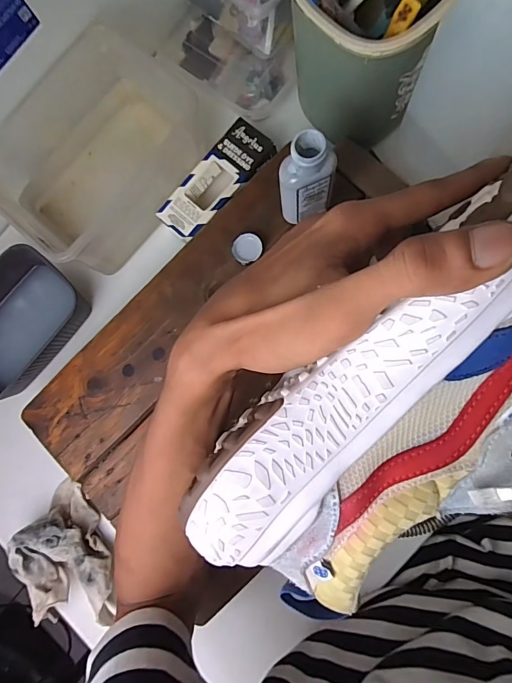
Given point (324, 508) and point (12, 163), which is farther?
point (12, 163)

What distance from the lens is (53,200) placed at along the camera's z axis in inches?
18.34

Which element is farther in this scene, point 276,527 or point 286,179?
point 286,179

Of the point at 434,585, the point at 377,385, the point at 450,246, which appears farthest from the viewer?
the point at 434,585

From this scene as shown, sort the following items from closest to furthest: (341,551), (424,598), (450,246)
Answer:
(450,246) → (341,551) → (424,598)

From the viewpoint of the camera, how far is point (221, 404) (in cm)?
23.5

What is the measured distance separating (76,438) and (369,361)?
0.354 metres

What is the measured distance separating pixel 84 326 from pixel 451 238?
43.3cm

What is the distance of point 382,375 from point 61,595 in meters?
0.430

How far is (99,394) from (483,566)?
0.427 metres

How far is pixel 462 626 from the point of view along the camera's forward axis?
0.316 meters

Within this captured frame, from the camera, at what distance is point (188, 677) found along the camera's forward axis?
0.857 feet

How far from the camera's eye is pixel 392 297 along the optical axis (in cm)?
14.1

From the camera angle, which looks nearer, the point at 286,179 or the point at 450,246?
the point at 450,246

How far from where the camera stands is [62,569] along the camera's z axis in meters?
0.415

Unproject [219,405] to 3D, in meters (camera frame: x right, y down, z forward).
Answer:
(-0.021, 0.038, 0.233)

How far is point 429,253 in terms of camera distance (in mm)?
131

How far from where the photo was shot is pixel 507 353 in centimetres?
15.8

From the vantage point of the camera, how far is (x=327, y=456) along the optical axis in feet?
0.553

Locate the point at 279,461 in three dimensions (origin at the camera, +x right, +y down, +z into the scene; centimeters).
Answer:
(1.0, 5.1, 16.8)

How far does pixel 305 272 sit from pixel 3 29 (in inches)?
15.46

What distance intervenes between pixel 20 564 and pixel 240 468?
36.7 cm

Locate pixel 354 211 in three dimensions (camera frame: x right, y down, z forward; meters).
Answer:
(0.048, -0.063, 0.192)
